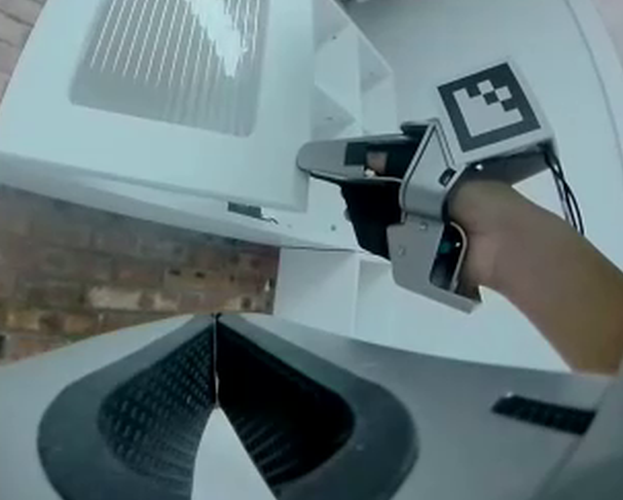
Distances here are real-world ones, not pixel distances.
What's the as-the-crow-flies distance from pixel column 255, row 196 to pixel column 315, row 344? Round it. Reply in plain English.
Straight-line distance, pixel column 255, row 196 to pixel column 315, row 344: 19 centimeters.
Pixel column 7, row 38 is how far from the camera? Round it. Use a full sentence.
The camera sees pixel column 7, row 38 at a depth of 30 centimeters.
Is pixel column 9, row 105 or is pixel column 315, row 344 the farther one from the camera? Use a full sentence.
Depth comparison of pixel column 9, row 105 and pixel column 315, row 344: the farther is pixel column 9, row 105.
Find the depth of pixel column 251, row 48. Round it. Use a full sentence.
As far as I can tell, pixel column 251, row 48 is 26 centimeters from the camera.
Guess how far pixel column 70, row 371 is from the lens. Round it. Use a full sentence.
Relative to the camera, pixel column 70, row 371 sits at a depth of 6 centimeters.
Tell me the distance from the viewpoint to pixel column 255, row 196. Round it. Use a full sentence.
Pixel column 255, row 196 has a depth from the camera of 26 centimeters.
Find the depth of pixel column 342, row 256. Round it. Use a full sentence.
The z-distance from the camera to pixel column 342, row 256 is 77 centimeters.
